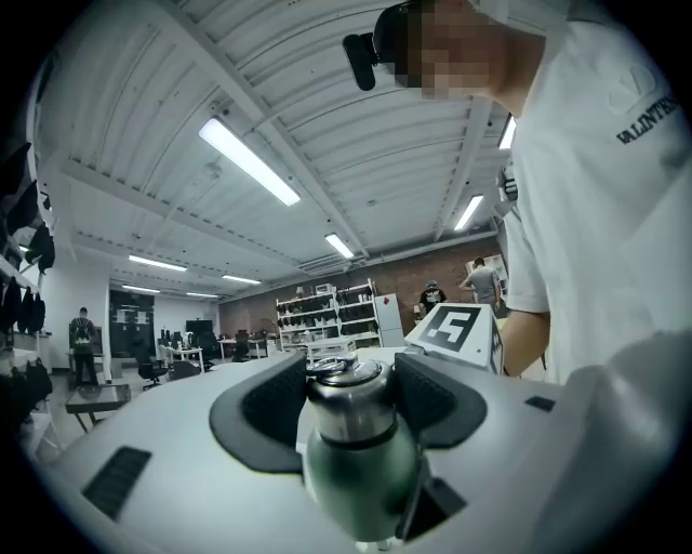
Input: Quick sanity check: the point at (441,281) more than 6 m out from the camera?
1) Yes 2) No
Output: 2
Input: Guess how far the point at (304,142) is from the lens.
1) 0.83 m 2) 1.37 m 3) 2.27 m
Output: 2
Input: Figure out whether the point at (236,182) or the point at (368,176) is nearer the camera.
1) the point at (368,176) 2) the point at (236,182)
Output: 2
